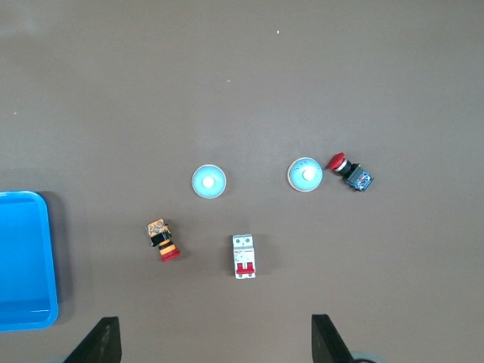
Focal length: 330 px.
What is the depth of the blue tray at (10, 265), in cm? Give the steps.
Real size ≈ 25.9 cm
Opposite edges: (4, 193), (13, 329)
Apparent size = √((13 − 4)² + (329 − 193)²) = 136 px
Depth = focal length × real size / apparent size = 330 × 25.9 / 136 = 62.8 cm
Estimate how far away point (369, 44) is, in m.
0.60
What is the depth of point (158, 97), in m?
0.61
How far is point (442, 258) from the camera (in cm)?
63.7
